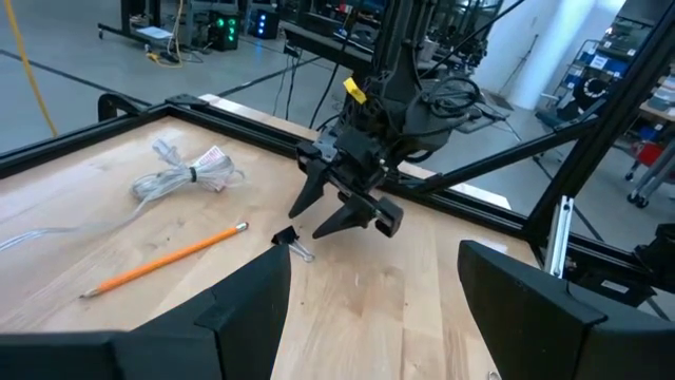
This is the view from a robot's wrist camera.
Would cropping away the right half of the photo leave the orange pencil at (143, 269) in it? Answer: yes
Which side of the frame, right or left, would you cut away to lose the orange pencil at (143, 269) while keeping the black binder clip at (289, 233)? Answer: left
